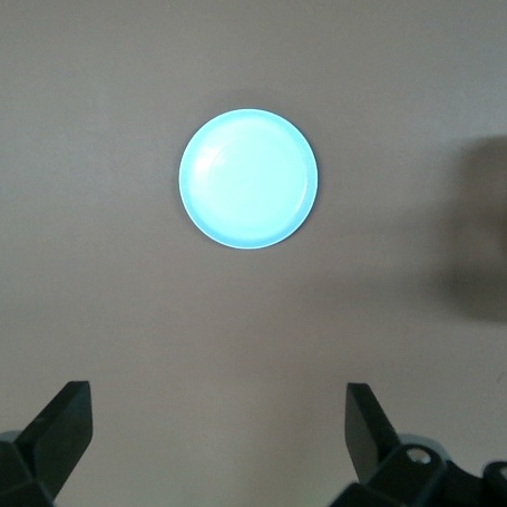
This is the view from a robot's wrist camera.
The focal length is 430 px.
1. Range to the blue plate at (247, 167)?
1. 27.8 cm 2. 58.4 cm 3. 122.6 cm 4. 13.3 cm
2. 58.4 cm
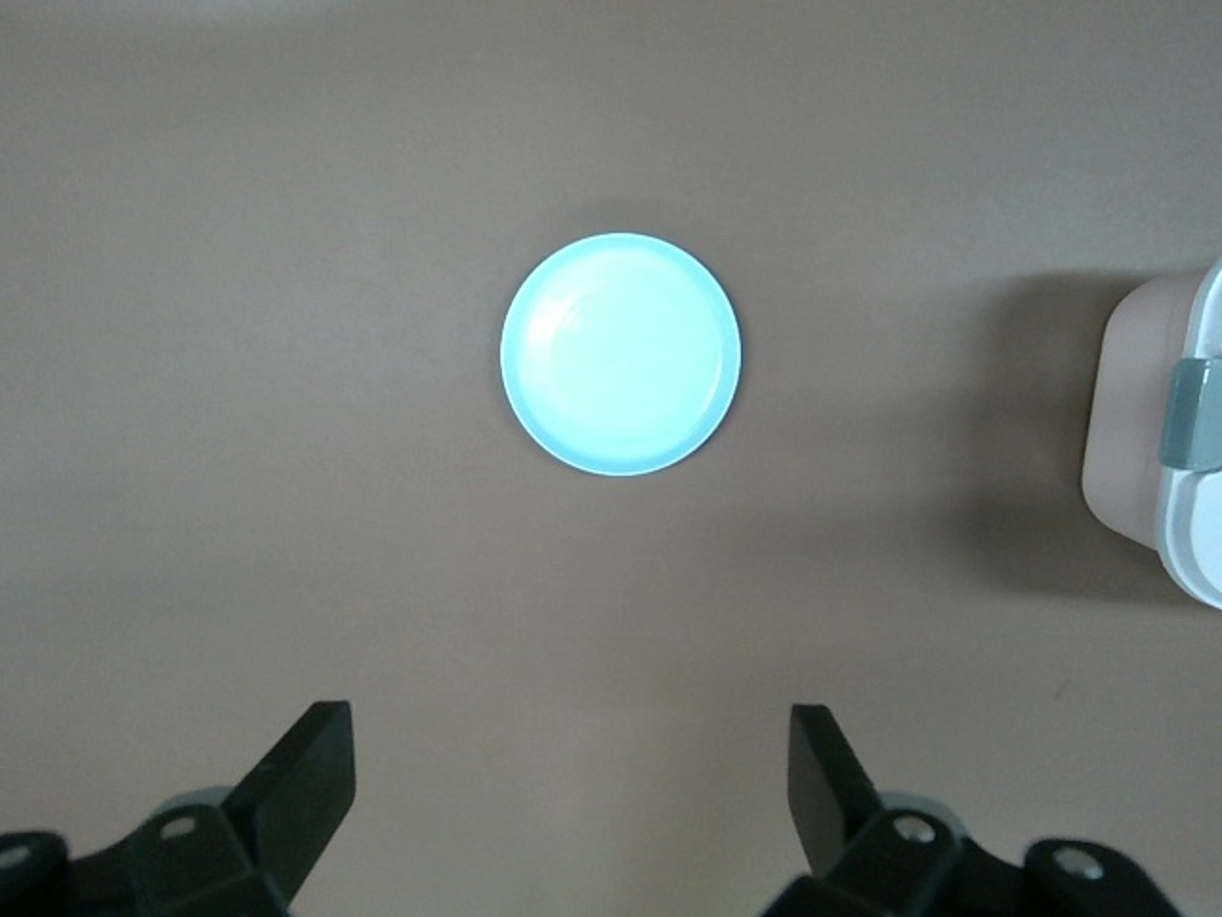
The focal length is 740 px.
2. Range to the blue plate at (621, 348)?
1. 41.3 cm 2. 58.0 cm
2. 58.0 cm
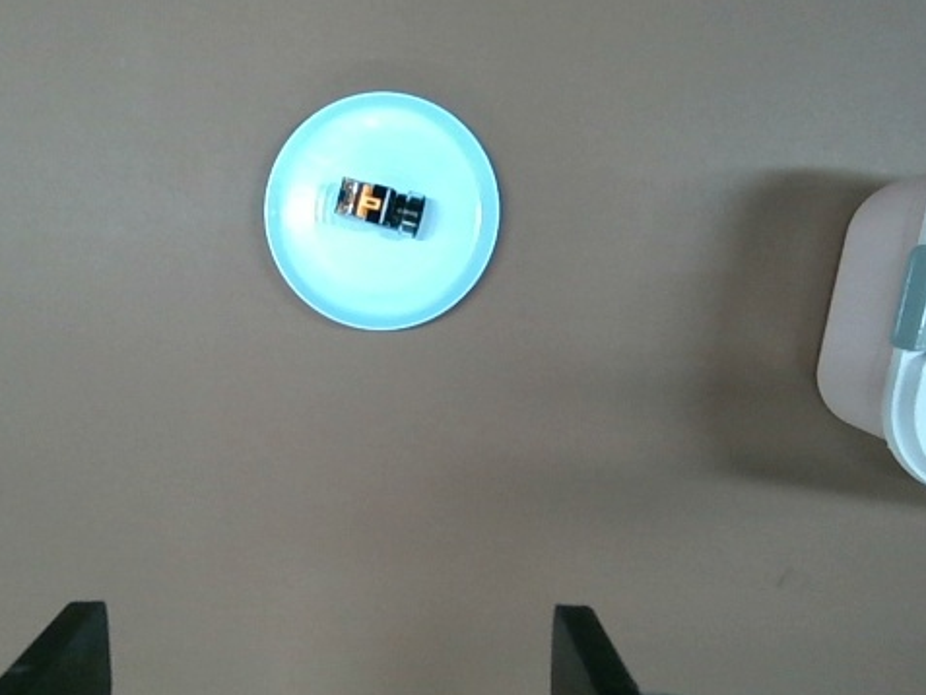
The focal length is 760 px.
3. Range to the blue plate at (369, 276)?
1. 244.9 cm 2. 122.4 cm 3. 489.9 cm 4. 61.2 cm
4. 61.2 cm
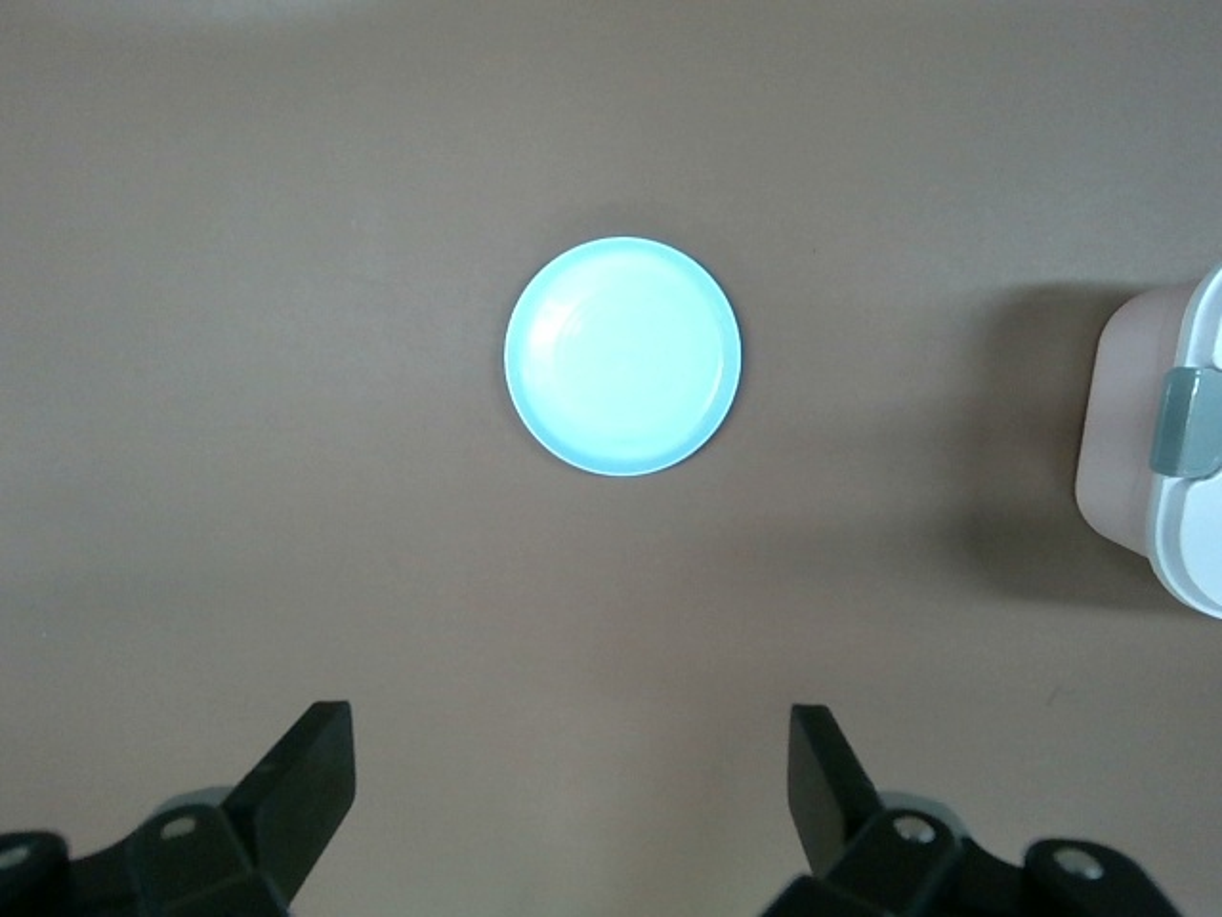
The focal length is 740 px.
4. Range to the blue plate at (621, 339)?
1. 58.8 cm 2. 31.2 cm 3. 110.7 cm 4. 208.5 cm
1. 58.8 cm
